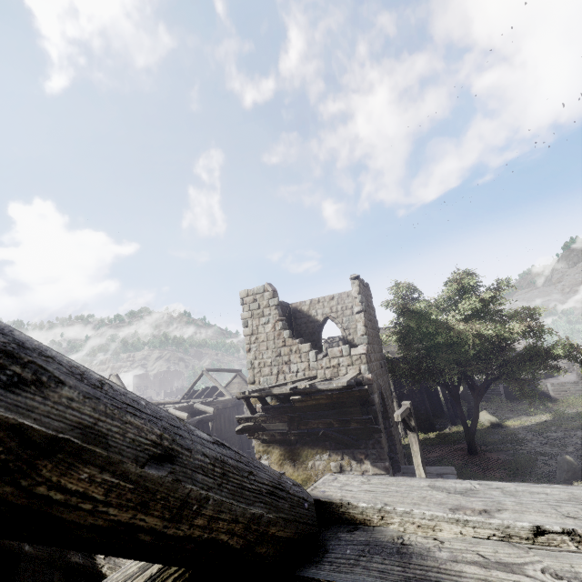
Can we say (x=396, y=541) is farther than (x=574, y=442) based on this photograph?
No

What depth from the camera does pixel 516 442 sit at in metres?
18.3

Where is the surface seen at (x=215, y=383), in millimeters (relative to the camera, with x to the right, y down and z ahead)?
(-7718, 9496, 29938)

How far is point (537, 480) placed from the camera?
12.9m

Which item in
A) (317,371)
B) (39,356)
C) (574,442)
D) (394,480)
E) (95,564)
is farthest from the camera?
(574,442)

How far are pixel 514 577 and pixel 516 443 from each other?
23.4 meters

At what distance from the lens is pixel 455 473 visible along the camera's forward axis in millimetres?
13000

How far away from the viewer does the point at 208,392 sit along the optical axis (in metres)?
34.8

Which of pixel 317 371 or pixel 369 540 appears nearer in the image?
pixel 369 540

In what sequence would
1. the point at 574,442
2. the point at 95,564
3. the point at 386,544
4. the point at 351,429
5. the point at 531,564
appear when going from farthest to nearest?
the point at 574,442, the point at 351,429, the point at 95,564, the point at 386,544, the point at 531,564

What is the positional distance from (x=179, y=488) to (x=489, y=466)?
2000 cm

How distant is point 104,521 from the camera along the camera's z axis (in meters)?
0.74

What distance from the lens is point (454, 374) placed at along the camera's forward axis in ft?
54.6

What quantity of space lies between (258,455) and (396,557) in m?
14.3

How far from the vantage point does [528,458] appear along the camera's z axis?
1473cm

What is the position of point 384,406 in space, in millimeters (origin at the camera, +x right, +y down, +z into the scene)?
(4569, 5639, 14266)

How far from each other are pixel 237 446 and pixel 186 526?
2931 cm

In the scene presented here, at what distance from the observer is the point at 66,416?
716 millimetres

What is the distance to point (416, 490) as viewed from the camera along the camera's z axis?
1541mm

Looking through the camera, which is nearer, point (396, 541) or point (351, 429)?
point (396, 541)

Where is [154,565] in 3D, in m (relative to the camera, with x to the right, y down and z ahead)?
(-0.53, 1.07, 1.13)

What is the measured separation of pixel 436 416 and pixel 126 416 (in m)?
35.6

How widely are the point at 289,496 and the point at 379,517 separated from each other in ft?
1.54
